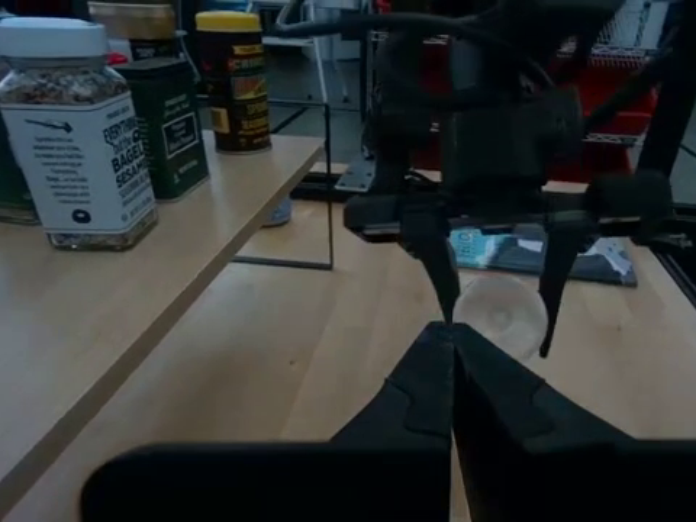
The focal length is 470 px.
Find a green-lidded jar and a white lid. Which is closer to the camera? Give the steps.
Green-lidded jar: pixel (160, 79), depth ≈ 27.7 cm
White lid: pixel (26, 36), depth ≈ 19.5 cm
Compare the depths: 19.5 < 27.7
Closer to the camera: white lid
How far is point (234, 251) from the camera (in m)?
0.270
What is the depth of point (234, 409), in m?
0.345
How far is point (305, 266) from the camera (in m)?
0.532
